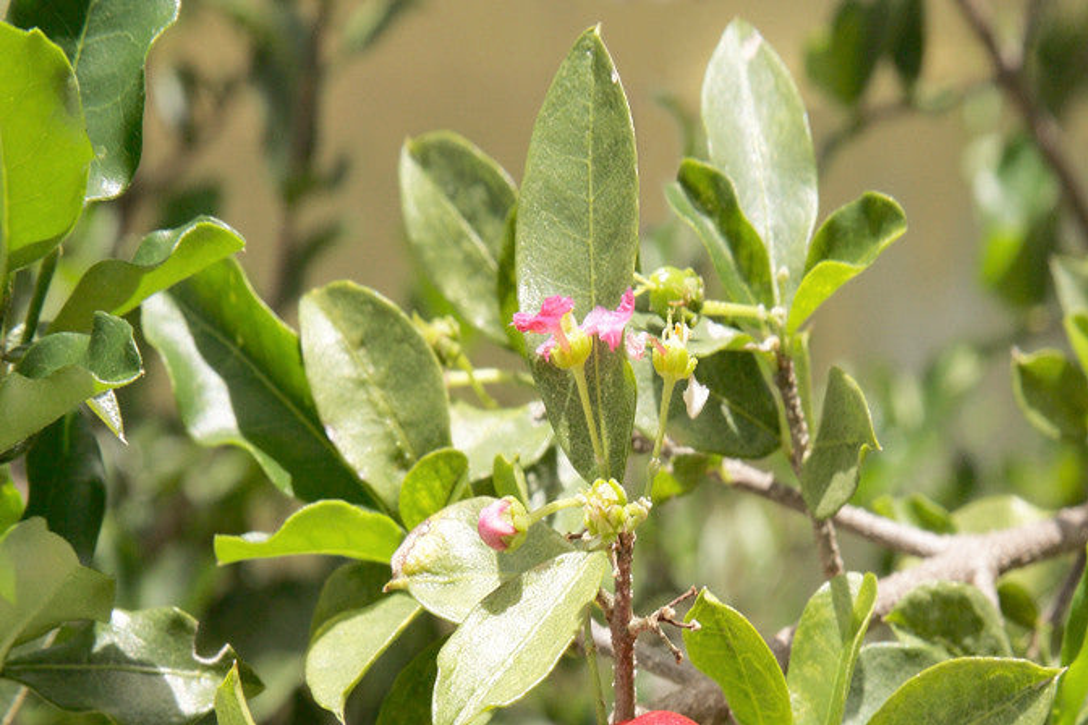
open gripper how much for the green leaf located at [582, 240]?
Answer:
0.9 cm.
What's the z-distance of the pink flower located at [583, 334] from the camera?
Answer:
14.3 cm.
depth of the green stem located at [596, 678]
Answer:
14.9 cm.
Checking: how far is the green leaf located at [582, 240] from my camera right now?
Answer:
15.4 cm.
